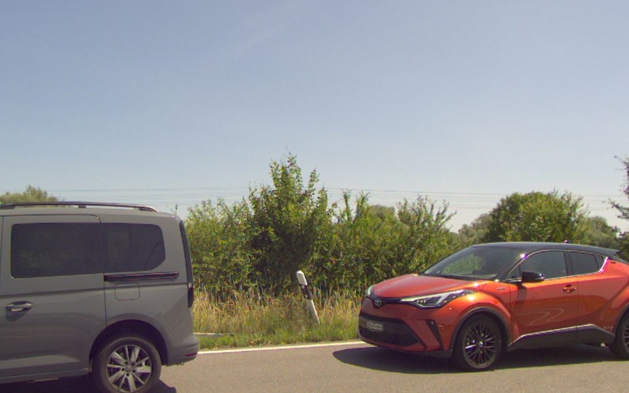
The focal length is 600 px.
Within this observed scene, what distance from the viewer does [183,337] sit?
5.71 metres

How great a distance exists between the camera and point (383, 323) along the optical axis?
775cm

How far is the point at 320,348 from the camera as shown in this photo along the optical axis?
851 centimetres

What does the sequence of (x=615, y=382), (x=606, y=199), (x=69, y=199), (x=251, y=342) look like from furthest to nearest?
(x=606, y=199) > (x=251, y=342) > (x=615, y=382) > (x=69, y=199)

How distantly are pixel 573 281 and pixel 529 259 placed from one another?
578 mm

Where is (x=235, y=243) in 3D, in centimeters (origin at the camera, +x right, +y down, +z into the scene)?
(-247, 139, 1852)

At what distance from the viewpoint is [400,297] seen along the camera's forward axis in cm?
772

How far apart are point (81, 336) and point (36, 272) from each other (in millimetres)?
697

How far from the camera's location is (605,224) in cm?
1849

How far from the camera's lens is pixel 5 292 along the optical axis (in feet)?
16.1

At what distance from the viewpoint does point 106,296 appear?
209 inches

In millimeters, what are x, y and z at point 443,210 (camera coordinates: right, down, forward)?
(4347, 500, 21854)

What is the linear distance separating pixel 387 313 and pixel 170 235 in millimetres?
3298

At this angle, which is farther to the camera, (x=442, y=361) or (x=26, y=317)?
(x=442, y=361)

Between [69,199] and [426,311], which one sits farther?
[426,311]

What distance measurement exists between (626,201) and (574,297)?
11.0 meters

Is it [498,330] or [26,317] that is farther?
[498,330]

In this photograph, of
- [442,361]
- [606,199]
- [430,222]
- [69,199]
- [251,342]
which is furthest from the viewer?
[430,222]

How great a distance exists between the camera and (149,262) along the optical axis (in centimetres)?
680

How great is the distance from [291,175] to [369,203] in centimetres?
341

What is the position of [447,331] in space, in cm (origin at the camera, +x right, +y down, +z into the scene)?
(155, 156, 743)

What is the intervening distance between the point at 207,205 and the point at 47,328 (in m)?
14.3

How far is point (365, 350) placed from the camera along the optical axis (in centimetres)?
815
